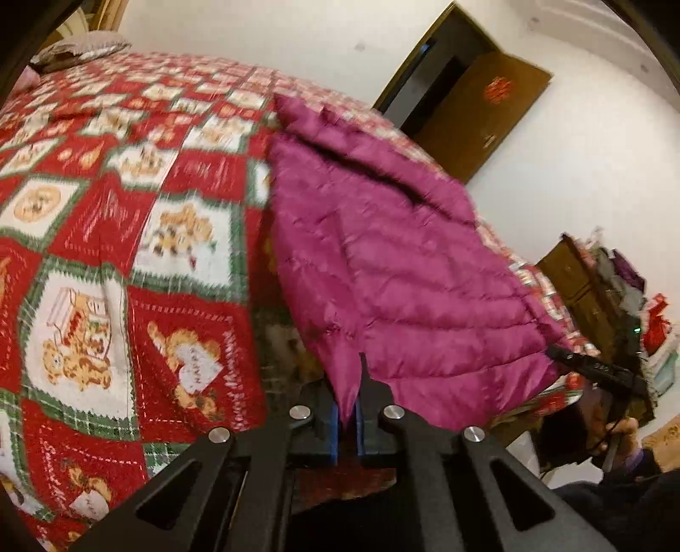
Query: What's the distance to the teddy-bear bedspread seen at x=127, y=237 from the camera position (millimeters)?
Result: I'd say 123 millimeters.
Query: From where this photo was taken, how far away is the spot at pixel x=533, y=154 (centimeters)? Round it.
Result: Its depth is about 149 centimeters.
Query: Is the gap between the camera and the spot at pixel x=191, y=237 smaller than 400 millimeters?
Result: yes
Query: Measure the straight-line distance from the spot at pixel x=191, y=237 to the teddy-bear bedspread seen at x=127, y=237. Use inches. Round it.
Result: About 2 inches.
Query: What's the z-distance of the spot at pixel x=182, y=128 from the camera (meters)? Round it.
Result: Looks like 0.24 meters.
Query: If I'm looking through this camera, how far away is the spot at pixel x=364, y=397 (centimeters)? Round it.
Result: It's about 9 centimeters away.
